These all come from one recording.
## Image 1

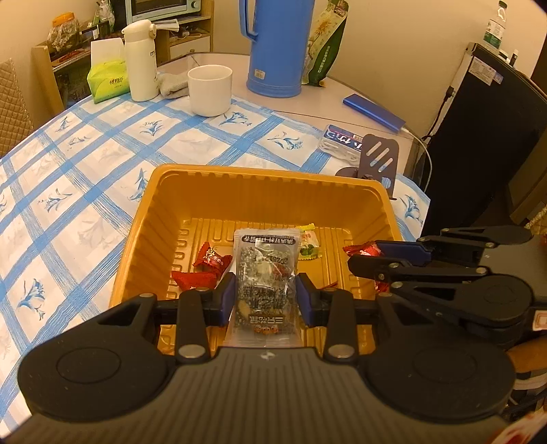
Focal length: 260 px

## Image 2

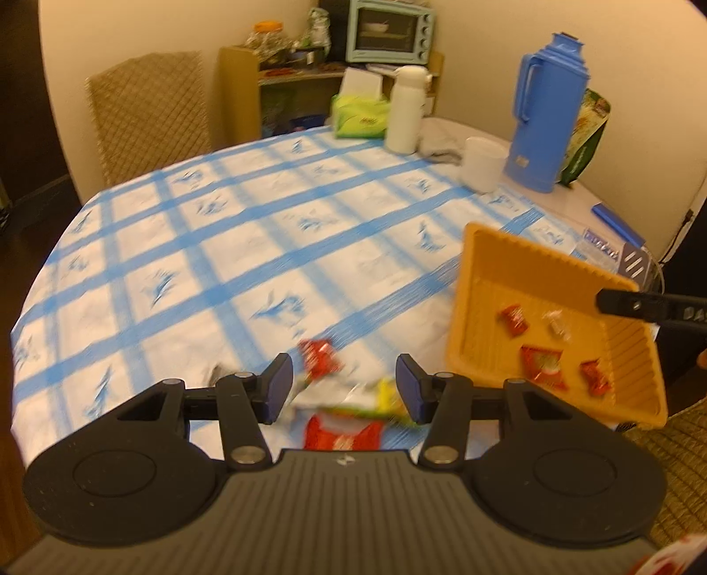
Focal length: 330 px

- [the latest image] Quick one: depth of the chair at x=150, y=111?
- about 89.6 centimetres
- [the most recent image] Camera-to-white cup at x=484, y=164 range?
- about 51.6 centimetres
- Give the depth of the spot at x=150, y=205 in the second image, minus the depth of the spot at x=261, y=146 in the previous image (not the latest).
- 6.5 centimetres
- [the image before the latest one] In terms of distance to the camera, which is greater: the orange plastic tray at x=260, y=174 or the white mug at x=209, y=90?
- the white mug
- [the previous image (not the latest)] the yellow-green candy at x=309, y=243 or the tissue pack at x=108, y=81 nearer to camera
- the yellow-green candy
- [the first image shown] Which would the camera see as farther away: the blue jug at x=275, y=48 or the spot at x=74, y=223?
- the blue jug at x=275, y=48
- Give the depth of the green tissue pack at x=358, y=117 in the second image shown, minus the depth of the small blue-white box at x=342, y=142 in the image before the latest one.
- 25.3 centimetres
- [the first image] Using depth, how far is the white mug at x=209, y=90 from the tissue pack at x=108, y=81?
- about 29.6 centimetres
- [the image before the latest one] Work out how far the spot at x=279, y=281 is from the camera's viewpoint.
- about 14.7 centimetres
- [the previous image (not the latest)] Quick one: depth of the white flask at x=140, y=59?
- about 40.6 centimetres
